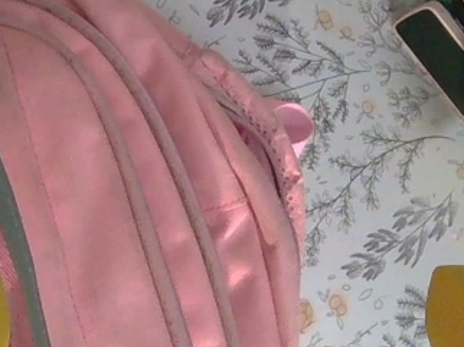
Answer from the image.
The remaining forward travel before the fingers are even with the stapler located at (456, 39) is 283 mm.
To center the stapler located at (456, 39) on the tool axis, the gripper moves 164 mm to the right and 61 mm down.
